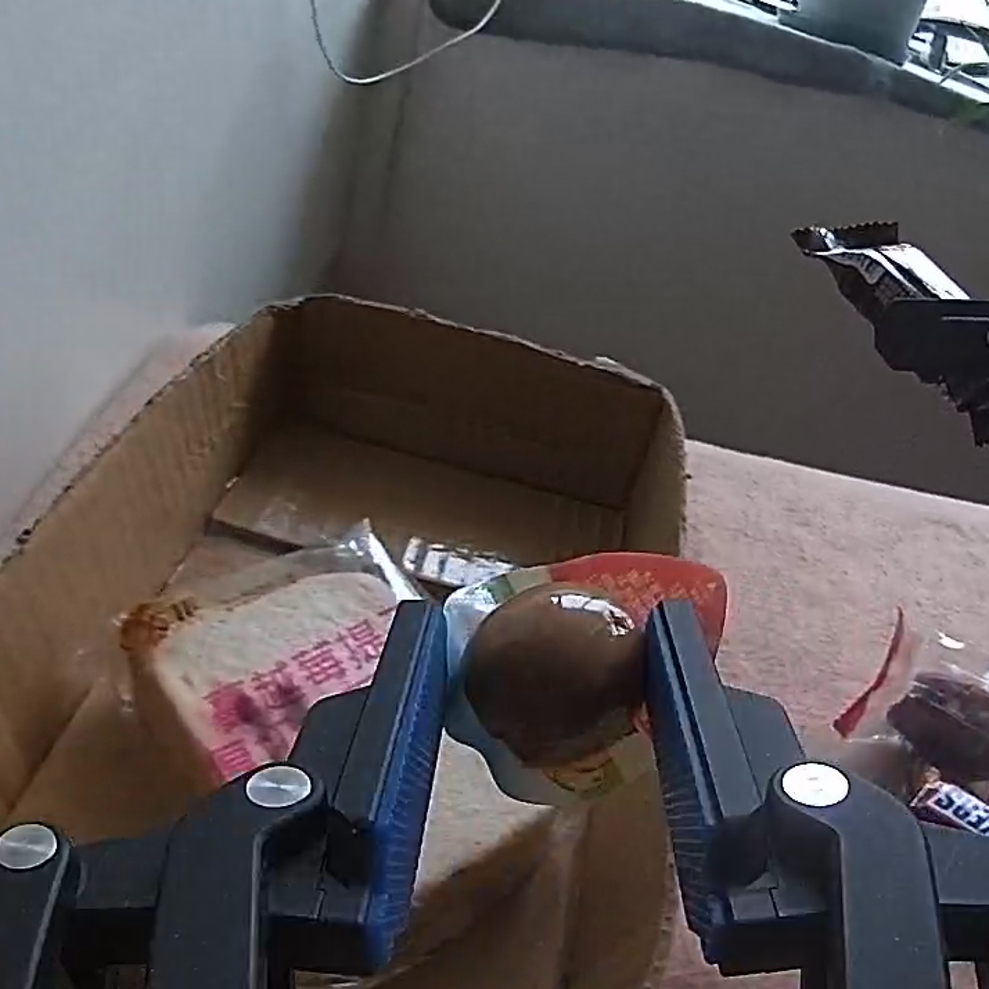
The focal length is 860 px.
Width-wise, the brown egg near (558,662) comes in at 1.0 inches.
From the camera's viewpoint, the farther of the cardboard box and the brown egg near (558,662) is the cardboard box.
